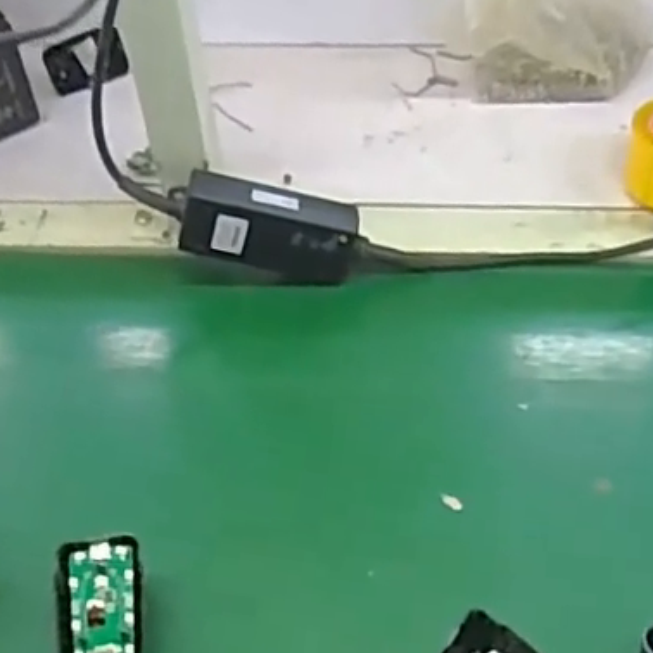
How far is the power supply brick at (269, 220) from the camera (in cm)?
64.4
